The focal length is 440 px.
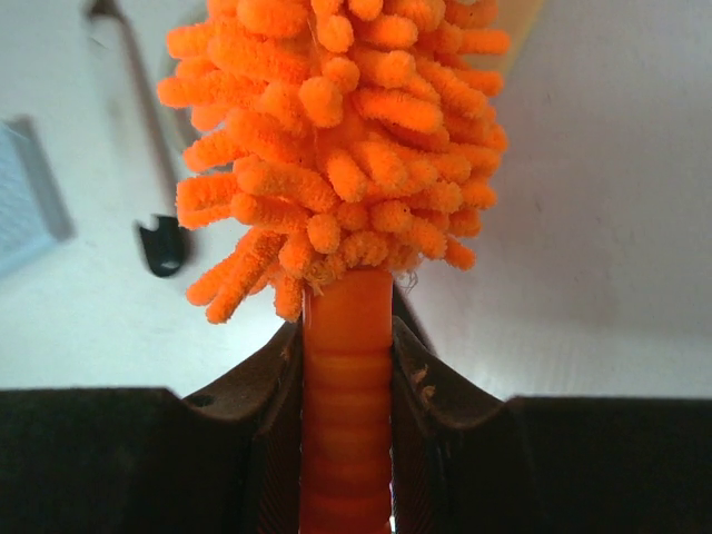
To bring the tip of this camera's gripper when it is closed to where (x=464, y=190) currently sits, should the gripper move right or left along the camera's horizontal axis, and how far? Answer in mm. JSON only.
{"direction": "right", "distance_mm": 31}

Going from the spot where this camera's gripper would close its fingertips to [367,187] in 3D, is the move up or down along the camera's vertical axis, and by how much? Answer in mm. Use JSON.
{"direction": "up", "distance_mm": 36}

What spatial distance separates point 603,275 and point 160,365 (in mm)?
250

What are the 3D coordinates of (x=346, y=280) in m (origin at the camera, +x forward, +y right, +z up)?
(0.110, -0.002, -0.002)

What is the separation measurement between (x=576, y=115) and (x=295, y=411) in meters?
0.168

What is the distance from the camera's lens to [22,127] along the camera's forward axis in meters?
0.277

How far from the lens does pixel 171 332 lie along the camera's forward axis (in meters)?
0.267

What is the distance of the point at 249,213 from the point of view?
92mm

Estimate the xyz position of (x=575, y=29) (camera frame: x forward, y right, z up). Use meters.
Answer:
(0.179, 0.091, 0.100)

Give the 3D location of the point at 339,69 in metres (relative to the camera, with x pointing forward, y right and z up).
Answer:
(0.095, -0.003, 0.044)

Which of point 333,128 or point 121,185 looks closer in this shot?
point 333,128

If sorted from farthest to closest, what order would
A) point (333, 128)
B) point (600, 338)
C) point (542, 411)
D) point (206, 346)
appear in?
point (206, 346), point (600, 338), point (333, 128), point (542, 411)

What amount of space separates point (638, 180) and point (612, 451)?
0.604ft

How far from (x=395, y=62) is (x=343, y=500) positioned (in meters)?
0.104

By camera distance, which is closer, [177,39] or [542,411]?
[542,411]

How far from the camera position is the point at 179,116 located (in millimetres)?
239

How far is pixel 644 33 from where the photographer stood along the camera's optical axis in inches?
6.79

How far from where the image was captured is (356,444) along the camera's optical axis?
4.30 inches

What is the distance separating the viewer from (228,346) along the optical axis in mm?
255

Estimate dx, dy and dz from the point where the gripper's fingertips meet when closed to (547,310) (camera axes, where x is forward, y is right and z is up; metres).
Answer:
(0.048, 0.088, 0.000)

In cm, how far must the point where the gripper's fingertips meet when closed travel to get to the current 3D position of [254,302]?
11.0

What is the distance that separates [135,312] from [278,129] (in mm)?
223

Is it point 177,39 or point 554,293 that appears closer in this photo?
point 177,39

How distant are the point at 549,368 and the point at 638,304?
0.152ft

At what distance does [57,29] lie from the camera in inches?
10.43

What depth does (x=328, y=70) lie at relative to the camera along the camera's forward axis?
9.5 centimetres

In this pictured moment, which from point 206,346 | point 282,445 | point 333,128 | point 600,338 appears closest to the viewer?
point 282,445
